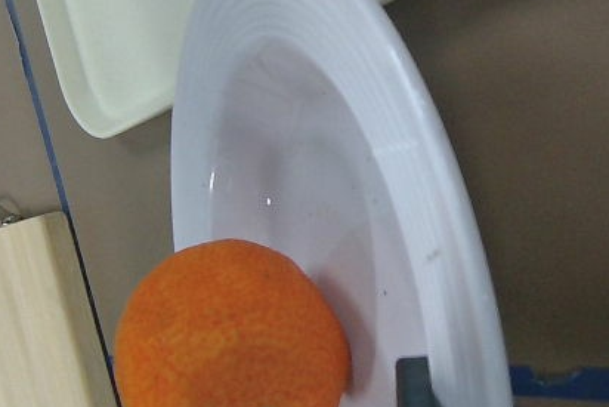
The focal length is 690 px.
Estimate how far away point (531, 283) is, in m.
0.195
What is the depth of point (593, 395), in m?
0.188
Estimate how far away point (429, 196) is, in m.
0.125
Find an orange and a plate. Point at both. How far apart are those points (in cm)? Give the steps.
Orange: at (231, 347), depth ≈ 18.5 cm
Plate: at (309, 145), depth ≈ 21.6 cm
Difference across the image ≈ 5.7 cm
Depth difference = 21.6 - 18.5 = 3.1 cm
Distance = √(difference across the image² + depth difference²) = √(5.7² + 3.1²) = 6.5 cm
